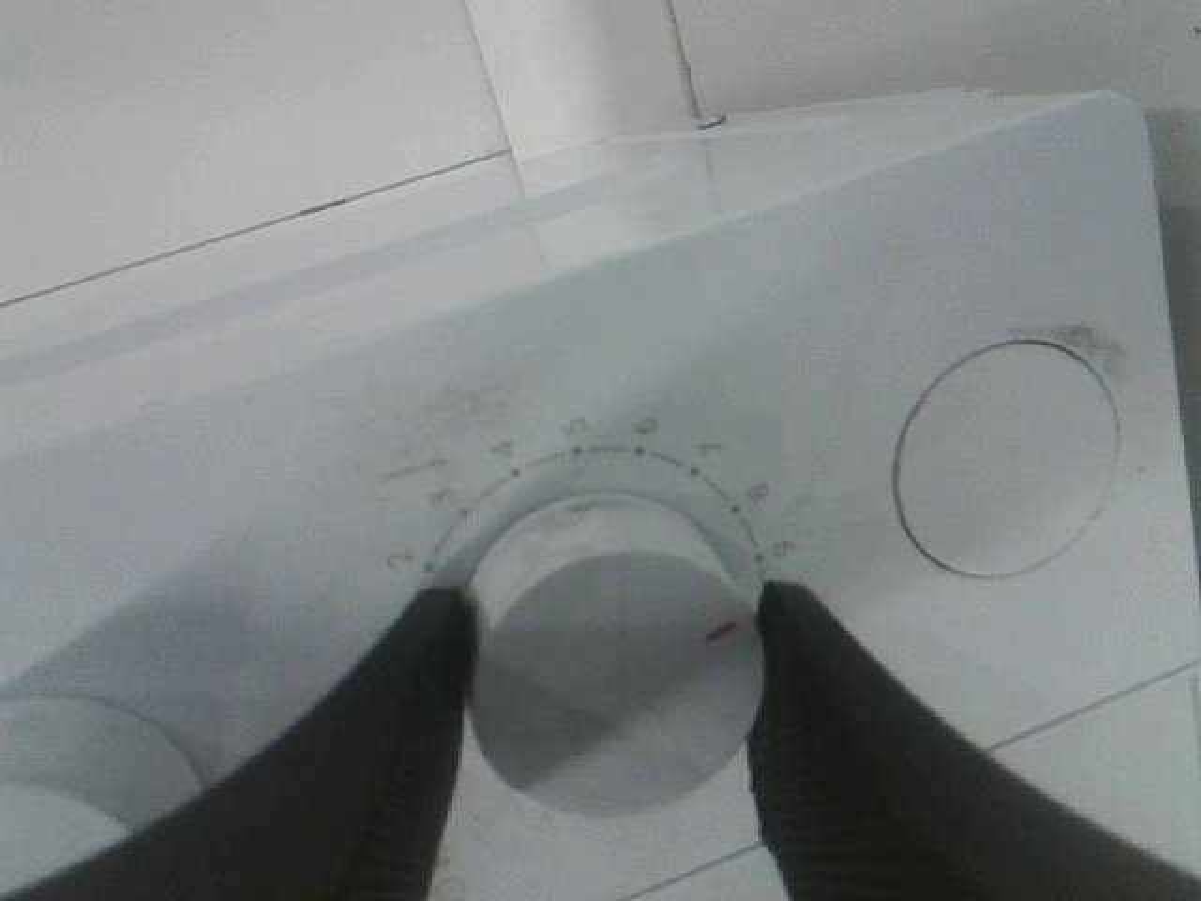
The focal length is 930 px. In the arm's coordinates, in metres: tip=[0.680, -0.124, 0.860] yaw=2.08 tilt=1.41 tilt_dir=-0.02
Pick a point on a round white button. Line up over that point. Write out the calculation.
Round white button: pixel (1004, 462)
Going straight down, the gripper lands at: (601, 658)
Error right in the image ≈ -0.008 m (measured in the arm's xy plane; from this camera angle, the point appears right of the landing spot)
Error up in the image ≈ -0.008 m (measured in the arm's xy plane; from this camera angle, the point appears above the landing spot)
Image right, in the arm's axes = (cos(yaw), sin(yaw)) = (cos(2.08), sin(2.08)) = (-0.487, 0.873)
Image up, in the arm's axes = (-sin(yaw), cos(yaw)) = (-0.873, -0.487)
Move = error right × image right + error up × image up = -0.008 × (-0.487, 0.873) + (-0.008) × (-0.873, -0.487) = (0.011, -0.003) m
Goal = tip + move = (0.680, -0.124) + (0.011, -0.003) = (0.691, -0.127) m
Length of the move = √(0.011² + (-0.003)²) = 0.011 m
Lined up already (within 0.02 m)? 0.011 < 0.02, so yes
